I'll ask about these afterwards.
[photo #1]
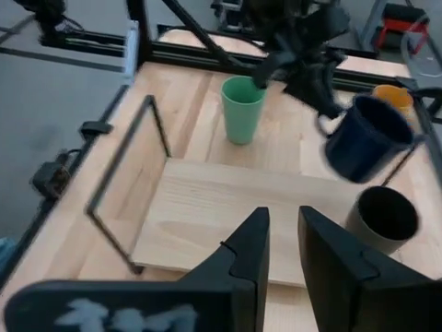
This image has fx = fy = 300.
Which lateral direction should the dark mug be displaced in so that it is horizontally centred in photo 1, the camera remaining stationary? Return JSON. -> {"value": "left"}
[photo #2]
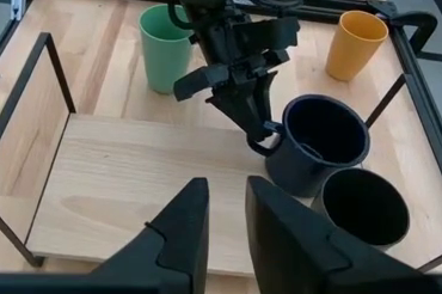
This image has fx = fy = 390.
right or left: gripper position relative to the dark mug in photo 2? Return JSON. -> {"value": "left"}
